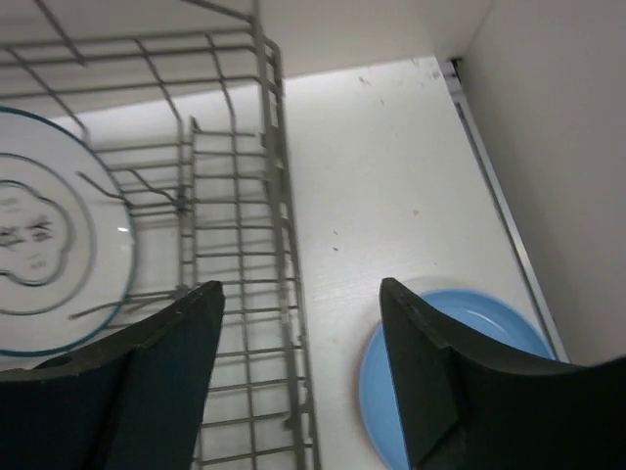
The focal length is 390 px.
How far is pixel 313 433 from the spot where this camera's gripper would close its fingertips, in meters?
0.277

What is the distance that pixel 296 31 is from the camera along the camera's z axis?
1.430 feet

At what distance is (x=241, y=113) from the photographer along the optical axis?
0.475 metres

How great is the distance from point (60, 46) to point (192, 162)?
16.4 cm

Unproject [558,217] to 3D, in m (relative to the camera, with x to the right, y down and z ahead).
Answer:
(0.271, -0.022, 0.427)

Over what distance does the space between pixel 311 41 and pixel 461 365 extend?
0.463 meters

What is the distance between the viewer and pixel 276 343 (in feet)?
1.300

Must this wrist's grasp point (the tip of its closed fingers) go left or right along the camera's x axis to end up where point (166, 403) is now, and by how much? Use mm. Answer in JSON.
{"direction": "left", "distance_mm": 31}

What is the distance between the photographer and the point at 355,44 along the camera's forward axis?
0.472 meters

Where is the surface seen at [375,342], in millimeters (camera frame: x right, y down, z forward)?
(60, 103, 383)

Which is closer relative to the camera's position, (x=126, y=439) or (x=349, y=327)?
(x=126, y=439)

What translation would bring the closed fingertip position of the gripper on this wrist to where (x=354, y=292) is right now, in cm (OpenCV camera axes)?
(4.8, 4.0, 27.1)

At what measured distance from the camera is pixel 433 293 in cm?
39.7

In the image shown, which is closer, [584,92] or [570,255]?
[584,92]

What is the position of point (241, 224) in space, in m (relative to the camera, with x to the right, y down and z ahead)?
(-0.082, -0.015, 0.432)

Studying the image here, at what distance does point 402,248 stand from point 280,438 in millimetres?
234

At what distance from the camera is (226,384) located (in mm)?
382

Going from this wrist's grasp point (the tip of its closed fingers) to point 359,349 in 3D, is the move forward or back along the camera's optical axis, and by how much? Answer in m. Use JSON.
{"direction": "forward", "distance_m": 0.253}

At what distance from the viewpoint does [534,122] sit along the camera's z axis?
43.3cm

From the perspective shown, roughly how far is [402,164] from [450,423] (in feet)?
1.384

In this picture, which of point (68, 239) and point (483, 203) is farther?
point (483, 203)

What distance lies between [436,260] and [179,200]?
11.73 inches

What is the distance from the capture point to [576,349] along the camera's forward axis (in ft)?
1.408

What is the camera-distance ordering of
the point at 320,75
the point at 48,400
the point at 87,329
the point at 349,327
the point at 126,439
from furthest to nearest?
the point at 320,75, the point at 349,327, the point at 87,329, the point at 126,439, the point at 48,400

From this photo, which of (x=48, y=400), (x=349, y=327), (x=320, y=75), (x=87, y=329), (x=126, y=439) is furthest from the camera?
(x=320, y=75)

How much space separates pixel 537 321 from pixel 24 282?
1.639 ft

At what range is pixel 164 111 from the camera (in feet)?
1.548
